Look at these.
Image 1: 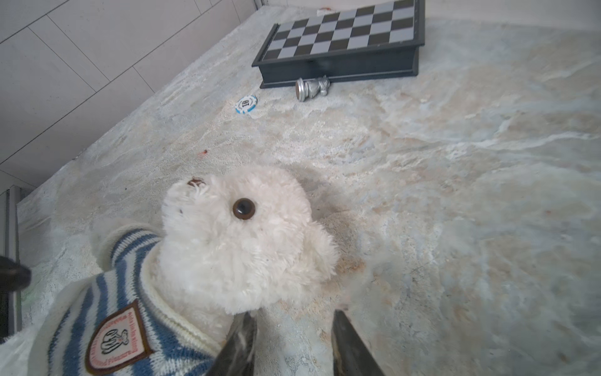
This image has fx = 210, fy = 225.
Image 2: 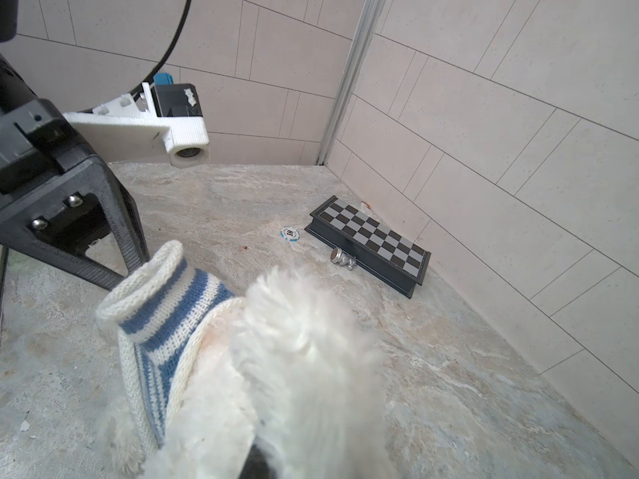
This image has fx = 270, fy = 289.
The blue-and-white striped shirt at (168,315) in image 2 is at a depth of 5.1in.
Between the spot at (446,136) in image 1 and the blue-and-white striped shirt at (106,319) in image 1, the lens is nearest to the blue-and-white striped shirt at (106,319) in image 1.
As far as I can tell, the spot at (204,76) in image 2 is 23.7in from the camera.
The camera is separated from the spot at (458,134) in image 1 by 9.2in.
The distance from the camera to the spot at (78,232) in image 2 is 6.7in.
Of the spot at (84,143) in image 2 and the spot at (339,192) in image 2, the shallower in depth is the spot at (84,143) in image 2.
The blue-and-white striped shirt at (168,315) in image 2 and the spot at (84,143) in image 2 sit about 4.3in from each other.
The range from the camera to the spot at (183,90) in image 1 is 18.1in.
